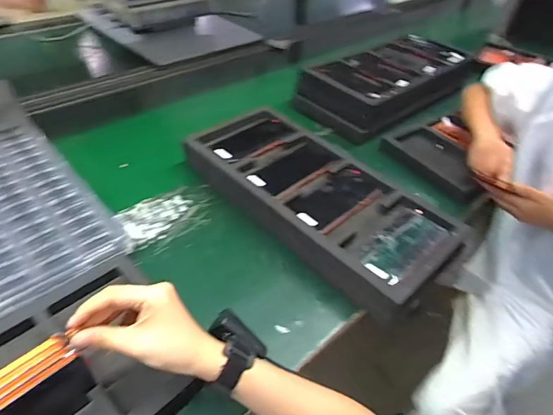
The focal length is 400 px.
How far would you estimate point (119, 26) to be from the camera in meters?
1.333

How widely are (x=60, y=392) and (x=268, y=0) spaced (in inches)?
64.92

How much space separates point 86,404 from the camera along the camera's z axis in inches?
17.00

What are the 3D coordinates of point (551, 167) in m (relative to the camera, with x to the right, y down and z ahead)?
(0.474, -0.069, 0.696)

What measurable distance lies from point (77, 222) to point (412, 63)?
3.200 ft

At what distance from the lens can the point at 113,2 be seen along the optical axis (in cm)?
130.1

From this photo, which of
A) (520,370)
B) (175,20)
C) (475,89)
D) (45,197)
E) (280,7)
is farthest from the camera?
(280,7)

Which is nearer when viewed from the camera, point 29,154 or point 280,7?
point 29,154

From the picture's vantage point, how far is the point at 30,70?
132.5cm

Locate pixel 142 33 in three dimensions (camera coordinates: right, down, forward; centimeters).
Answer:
(-43.9, -57.1, 132.7)

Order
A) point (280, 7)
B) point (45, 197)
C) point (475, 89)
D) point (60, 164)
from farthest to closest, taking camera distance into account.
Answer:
point (280, 7), point (475, 89), point (60, 164), point (45, 197)

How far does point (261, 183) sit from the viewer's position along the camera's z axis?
28.23 inches

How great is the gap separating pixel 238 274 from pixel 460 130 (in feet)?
2.096

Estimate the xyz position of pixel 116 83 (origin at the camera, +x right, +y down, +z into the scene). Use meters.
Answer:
(-0.468, -0.361, 1.178)

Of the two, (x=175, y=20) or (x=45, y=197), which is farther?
(x=175, y=20)

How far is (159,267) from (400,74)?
0.784 m

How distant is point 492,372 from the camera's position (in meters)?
0.800

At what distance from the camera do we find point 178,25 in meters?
1.345

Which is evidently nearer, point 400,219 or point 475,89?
point 400,219

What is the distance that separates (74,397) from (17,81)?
4.048ft

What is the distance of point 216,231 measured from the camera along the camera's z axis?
0.687 metres

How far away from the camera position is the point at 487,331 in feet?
2.684

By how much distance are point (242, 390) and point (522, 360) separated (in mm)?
637
